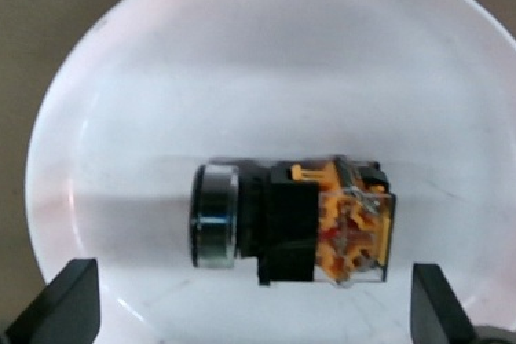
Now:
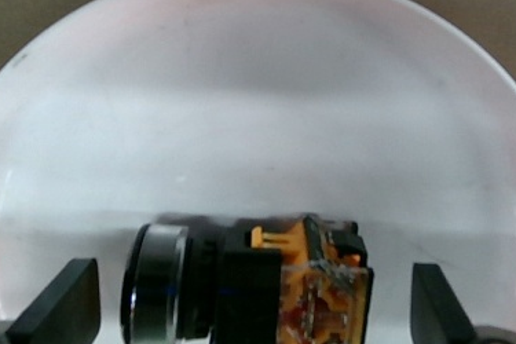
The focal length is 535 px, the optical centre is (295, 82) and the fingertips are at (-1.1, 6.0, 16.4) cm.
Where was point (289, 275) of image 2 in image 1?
[326, 200]
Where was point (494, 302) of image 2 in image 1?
[496, 229]
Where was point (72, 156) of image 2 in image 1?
[137, 109]
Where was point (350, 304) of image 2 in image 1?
[376, 224]
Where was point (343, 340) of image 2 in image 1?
[371, 255]
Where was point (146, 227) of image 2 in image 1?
[203, 167]
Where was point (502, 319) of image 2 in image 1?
[503, 243]
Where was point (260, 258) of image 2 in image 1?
[301, 189]
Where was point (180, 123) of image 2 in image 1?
[228, 79]
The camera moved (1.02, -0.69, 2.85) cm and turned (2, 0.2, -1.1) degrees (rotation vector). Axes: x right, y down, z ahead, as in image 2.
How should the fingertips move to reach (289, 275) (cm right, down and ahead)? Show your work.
In image 1: (326, 200)
Lens distortion: small
With the camera's turn undone = (326, 200) rotated by (-2, -0.2, 1.1) degrees = (322, 220)
Disparity in y = 220 − 275 = -55 px
Pixels from centre = 220 − 82 = 138 px
Depth = (focal length × move down − pixels from centre × move ahead) / disparity = (535 × (-0.69) − 138 × 2.85) / (-55) = (-369.15 − 393.3) / (-55) = -762.45 / (-55) = 13.9 cm
Right of the camera = (x − centre x) × depth / focal length = (289 − 295) × 13.9 / 535 = -0.2 cm
Down from the camera = (y − centre y) × depth / focal length = (275 − 82) × 13.9 / 535 = 5.0 cm
Offset = (right, down, depth) − fingertips = (-0.2, 5.0, 13.9) − (-1.1, 6.0, 16.4) = (0.9, -1.0, -2.5) cm
Would the fingertips close on that exact spot? maybe
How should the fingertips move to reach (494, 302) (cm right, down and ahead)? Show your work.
In image 1: (496, 229)
Lens distortion: small
With the camera's turn undone = (496, 229) rotated by (-2, -0.2, 1.1) degrees = (493, 253)
Disparity in y = 253 − 302 = -49 px
Pixels from centre = 253 − 82 = 171 px
Depth = (focal length × move down − pixels from centre × move ahead) / disparity = (535 × (-0.69) − 171 × 2.85) / (-49) = (-369.15 − 487.35) / (-49) = -856.5 / (-49) = 17.5 cm
Right of the camera = (x − centre x) × depth / focal length = (494 − 295) × 17.5 / 535 = 6.5 cm
Down from the camera = (y − centre y) × depth / focal length = (302 − 82) × 17.5 / 535 = 7.2 cm
Offset = (right, down, depth) − fingertips = (6.5, 7.2, 17.5) − (-1.1, 6.0, 16.4) = (7.6, 1.2, 1.1) cm
Would the fingertips close on that exact spot? no
